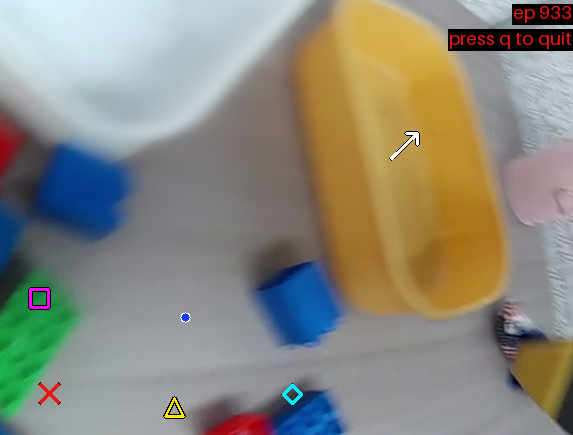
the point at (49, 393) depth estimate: 0.195 m
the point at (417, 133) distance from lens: 0.430 m
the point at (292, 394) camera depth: 0.285 m
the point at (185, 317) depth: 0.255 m
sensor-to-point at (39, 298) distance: 0.189 m
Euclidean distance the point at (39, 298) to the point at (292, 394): 0.167 m
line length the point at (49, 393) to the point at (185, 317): 0.089 m
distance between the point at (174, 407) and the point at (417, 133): 0.320 m
